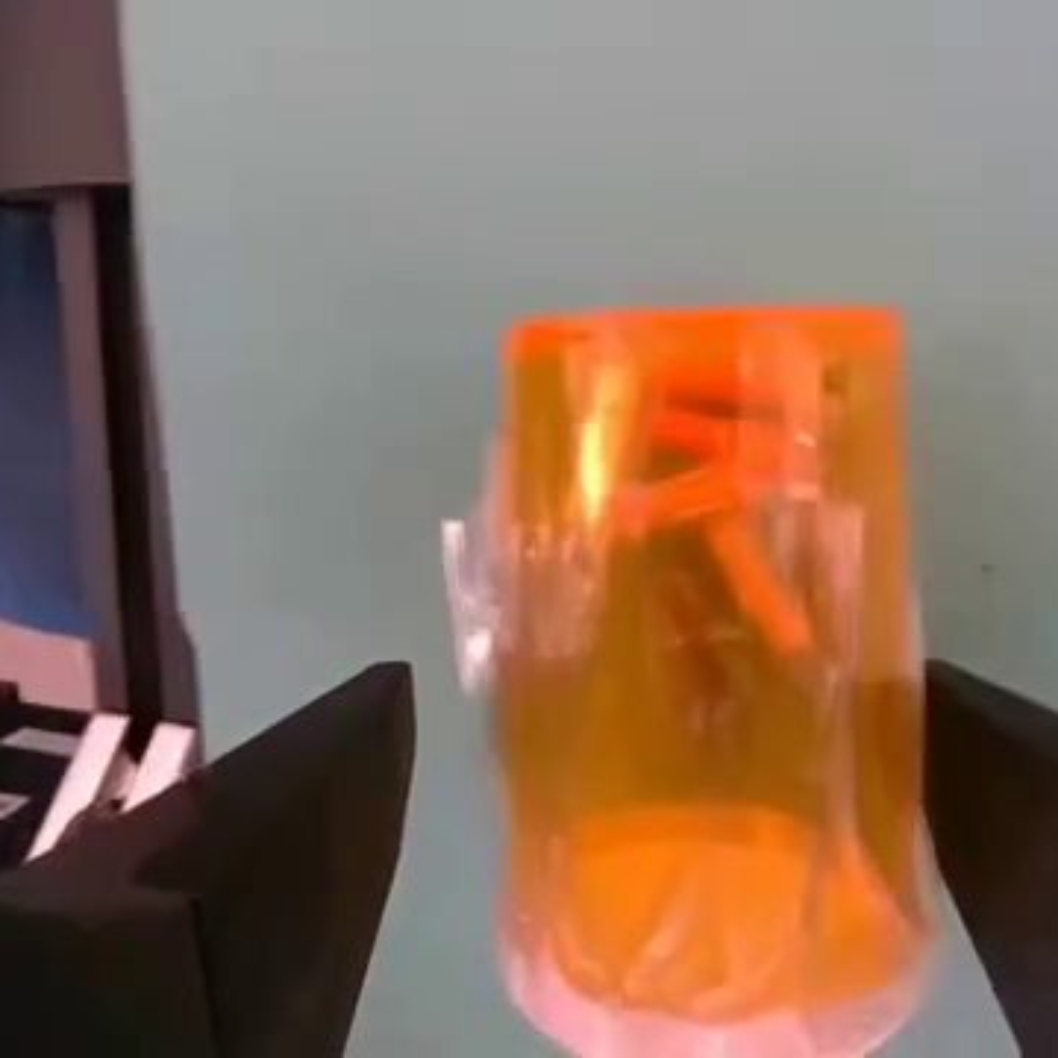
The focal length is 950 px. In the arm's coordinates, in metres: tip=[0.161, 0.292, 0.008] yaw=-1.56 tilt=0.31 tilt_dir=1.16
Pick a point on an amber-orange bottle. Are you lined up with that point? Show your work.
Amber-orange bottle: pixel (703, 645)
Where the gripper would land: (653, 694)
Gap right in the image ≈ 0.007 m
Gap up in the image ≈ 0.013 m
Image right, in the arm's axes = (cos(yaw), sin(yaw)) = (cos(-1.56), sin(-1.56)) = (0.011, -1.000)
Image up, in the arm's axes = (-sin(yaw), cos(yaw)) = (1.000, 0.011)
Move = gap right · image right + gap up · image up = 0.007 · (0.011, -1.000) + 0.013 · (1.000, 0.011) = (0.013, -0.007) m
Target = tip + move = (0.161, 0.292) + (0.013, -0.007) = (0.174, 0.285) m
Length of the move = √(0.013² + (-0.007)²) = 0.015 m
Lined up (within 0.02 m)? 0.015 < 0.02, so yes
